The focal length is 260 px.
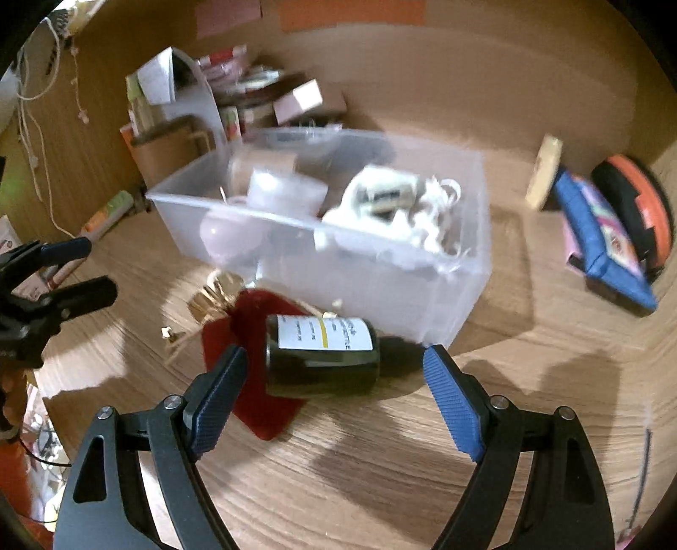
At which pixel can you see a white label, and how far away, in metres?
(303, 334), 0.112 metres

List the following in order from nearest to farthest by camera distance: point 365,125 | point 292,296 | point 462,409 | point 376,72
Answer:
point 462,409, point 292,296, point 376,72, point 365,125

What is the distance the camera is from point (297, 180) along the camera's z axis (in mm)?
194

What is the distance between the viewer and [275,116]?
11.66 inches

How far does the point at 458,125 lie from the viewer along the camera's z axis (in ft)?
0.89

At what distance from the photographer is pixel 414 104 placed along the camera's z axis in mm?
276

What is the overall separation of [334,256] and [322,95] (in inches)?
9.58

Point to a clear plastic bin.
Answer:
[465, 292]

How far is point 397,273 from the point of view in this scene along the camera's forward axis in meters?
0.12

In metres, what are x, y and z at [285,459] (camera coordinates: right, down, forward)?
(-0.026, 0.093, 0.113)

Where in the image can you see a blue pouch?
(601, 237)

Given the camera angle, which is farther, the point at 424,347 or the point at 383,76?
the point at 383,76

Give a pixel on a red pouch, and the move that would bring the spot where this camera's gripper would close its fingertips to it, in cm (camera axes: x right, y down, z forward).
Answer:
(254, 406), offset (-4.3, 2.8, -0.9)

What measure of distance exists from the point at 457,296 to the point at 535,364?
0.10m

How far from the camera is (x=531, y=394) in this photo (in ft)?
0.40

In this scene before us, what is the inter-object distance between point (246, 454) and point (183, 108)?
0.40 meters

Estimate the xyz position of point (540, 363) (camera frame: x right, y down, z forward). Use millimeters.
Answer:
(142, 56, 134)

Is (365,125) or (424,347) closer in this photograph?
(424,347)

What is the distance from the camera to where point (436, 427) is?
119 millimetres

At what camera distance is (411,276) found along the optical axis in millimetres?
115

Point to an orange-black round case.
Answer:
(639,207)

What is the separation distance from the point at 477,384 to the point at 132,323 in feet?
0.81
